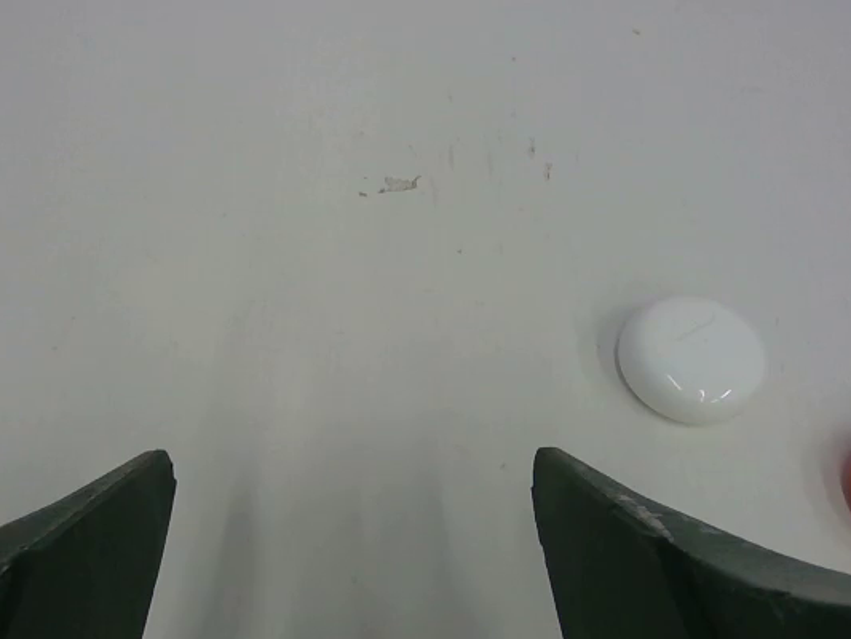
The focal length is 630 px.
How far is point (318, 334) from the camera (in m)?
0.236
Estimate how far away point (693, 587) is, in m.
0.080
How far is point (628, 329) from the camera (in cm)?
22.6
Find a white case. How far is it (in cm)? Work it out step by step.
Position in the image: (690, 358)
Edge pixels: (641, 310), (739, 408)
Span in the image = sqrt((739 - 641)^2 + (408 - 310)^2) = 139 px
Real span ≈ 4.7 cm
Distance from the camera = focal length * real span / span in the image = 630 * 4.7 / 139 = 21.3 cm
